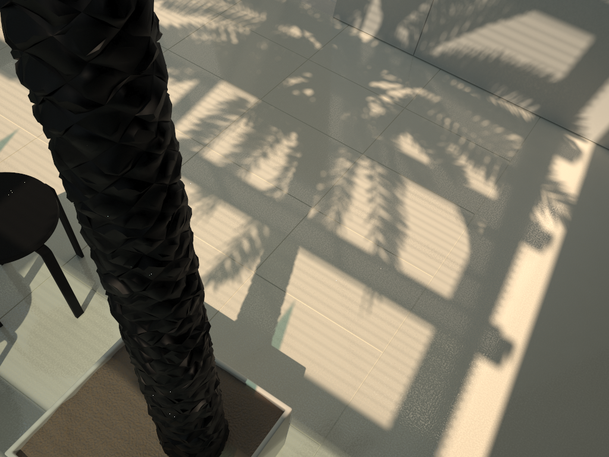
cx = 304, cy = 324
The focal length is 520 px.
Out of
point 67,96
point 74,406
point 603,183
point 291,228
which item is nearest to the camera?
point 67,96

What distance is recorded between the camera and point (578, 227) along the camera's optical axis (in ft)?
14.7

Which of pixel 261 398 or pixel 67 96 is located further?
pixel 261 398

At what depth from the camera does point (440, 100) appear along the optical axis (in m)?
5.16

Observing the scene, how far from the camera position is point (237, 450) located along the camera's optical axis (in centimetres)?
263

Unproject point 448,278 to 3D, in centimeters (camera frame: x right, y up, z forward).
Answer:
(113, 36, 408)

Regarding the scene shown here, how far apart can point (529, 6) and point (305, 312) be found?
141 inches

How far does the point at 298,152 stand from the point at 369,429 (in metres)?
2.57

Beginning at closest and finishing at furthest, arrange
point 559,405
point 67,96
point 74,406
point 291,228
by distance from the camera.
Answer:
point 67,96, point 74,406, point 559,405, point 291,228

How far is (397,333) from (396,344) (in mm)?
90

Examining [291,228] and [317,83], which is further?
[317,83]

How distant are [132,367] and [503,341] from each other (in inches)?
103

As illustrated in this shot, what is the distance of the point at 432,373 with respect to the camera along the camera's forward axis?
3.65 metres

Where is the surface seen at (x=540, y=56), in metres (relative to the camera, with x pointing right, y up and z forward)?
(2.22, 2.53, 4.89)

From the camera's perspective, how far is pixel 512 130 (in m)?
5.05

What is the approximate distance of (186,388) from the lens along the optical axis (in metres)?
1.77

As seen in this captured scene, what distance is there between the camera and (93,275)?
3.77 m

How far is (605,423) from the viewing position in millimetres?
3588

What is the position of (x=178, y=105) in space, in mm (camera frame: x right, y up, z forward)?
(-1153, 2015, 4752)

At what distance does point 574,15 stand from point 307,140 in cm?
259

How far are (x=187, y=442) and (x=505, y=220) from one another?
3.47m

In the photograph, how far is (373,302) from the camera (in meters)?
3.90

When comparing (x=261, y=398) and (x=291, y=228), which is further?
(x=291, y=228)
